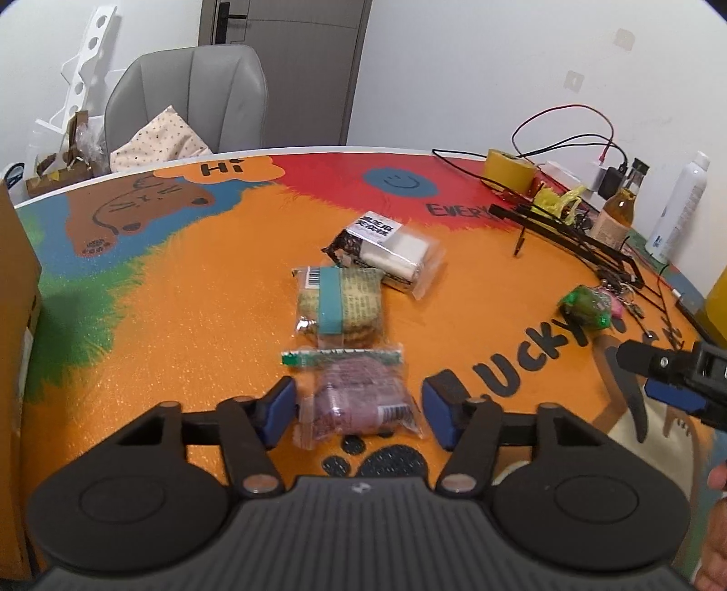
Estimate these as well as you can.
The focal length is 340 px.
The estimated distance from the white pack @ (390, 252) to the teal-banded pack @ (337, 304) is 2.4 inches.
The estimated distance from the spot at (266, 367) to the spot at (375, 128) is 65.0 inches.
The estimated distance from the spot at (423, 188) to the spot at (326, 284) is 10.1 inches.
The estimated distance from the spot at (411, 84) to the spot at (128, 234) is 53.5 inches.
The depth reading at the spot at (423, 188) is 15.6 inches.
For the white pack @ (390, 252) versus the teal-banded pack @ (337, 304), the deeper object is the white pack.
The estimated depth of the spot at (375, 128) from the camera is 60.8 inches.
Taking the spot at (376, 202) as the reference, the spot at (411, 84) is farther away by 33.8 inches.
